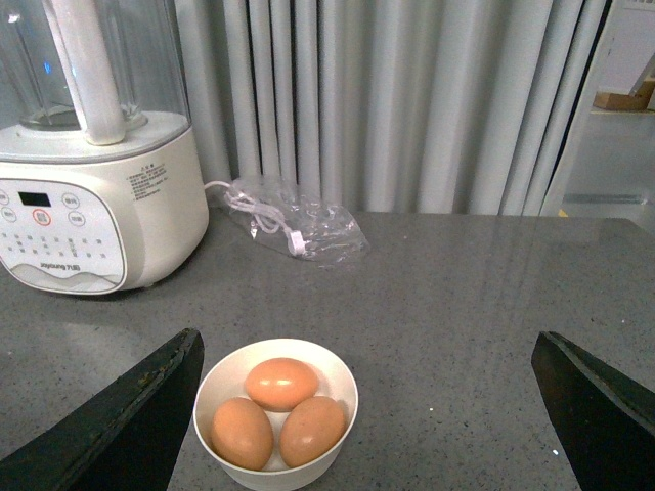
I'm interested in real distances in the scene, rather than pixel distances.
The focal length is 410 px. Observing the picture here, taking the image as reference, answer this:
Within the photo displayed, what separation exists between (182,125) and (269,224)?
0.608ft

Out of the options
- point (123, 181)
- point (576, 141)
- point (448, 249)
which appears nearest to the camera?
point (123, 181)

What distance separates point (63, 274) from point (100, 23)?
0.252m

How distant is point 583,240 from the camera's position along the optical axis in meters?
0.594

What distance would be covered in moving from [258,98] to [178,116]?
125 mm

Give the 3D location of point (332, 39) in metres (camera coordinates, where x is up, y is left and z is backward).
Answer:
(0.277, -0.005, -0.530)

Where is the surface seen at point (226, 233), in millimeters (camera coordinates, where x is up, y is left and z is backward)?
(25, 150, -604)

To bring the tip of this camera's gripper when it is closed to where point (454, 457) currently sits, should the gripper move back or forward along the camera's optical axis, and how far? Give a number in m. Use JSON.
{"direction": "forward", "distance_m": 0.205}

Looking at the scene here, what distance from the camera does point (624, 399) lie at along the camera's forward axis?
2.88 inches

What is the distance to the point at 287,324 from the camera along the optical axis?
0.435m

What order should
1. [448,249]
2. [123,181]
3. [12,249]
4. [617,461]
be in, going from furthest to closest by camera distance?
[448,249] > [12,249] > [123,181] > [617,461]

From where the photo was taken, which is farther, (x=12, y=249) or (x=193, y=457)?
(x=12, y=249)

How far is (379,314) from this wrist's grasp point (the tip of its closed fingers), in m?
0.355

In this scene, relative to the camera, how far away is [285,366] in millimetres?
327

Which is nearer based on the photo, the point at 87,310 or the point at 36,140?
the point at 36,140

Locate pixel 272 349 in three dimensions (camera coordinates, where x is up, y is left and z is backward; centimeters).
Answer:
(-8.4, 4.7, -34.6)

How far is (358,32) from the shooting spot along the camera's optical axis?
55.2cm

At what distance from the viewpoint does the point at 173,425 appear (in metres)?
0.087

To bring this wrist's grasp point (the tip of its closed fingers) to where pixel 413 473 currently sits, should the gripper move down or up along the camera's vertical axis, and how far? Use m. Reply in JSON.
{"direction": "down", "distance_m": 0.140}

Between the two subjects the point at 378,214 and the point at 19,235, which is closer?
the point at 19,235

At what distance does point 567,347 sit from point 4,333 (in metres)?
0.515

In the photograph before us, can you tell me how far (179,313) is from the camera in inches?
17.66

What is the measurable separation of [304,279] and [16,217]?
1.009 feet

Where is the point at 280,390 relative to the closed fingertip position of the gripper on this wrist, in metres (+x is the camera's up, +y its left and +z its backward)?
(-0.085, 0.044, -0.212)

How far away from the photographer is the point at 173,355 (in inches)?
3.42

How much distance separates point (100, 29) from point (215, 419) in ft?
1.115

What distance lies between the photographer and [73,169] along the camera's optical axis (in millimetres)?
379
